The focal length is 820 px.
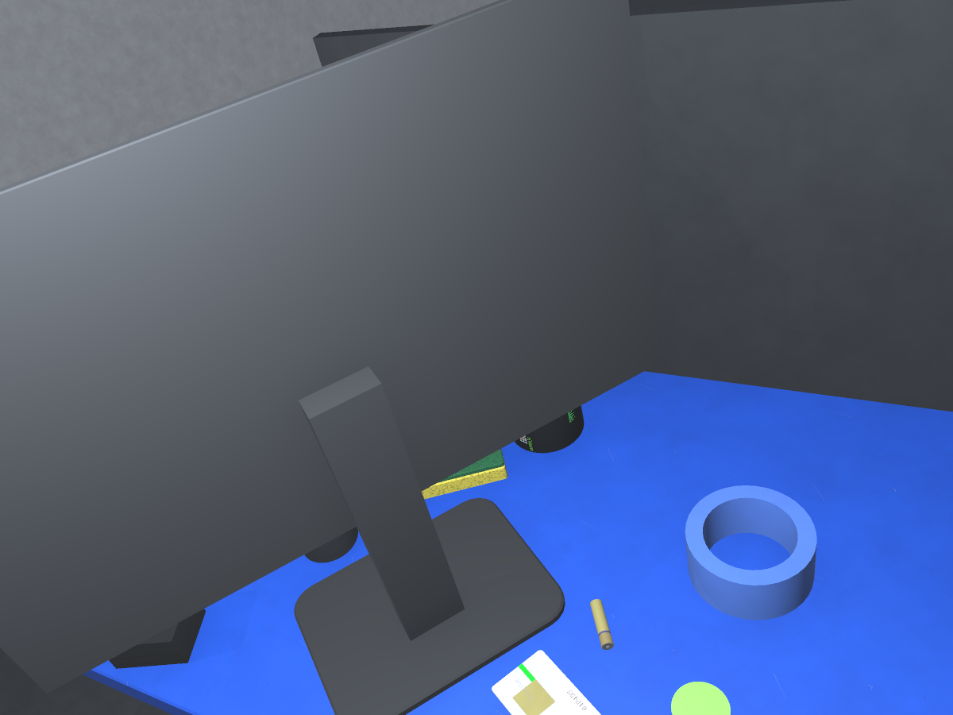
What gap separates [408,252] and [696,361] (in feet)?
2.443

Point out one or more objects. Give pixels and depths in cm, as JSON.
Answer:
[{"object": "monitor", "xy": [293, 305], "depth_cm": 54.0}]

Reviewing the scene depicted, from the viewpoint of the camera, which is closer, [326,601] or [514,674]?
[514,674]

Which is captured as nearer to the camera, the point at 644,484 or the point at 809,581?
the point at 809,581

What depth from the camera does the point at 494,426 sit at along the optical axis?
0.680 m

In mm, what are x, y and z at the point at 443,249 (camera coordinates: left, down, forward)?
(23, -75, 574)

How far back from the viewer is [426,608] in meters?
0.709

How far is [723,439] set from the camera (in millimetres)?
840

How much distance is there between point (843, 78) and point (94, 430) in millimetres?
799

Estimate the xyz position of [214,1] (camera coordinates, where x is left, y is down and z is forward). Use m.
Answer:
(1.230, -1.670, 3.853)

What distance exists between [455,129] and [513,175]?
0.059m

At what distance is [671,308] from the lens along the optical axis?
1162 mm

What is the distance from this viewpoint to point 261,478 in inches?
23.43

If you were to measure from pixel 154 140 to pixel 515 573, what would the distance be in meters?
0.487

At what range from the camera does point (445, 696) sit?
68.4 cm

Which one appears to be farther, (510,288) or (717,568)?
(717,568)

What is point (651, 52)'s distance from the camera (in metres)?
0.940

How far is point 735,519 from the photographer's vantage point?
0.736m
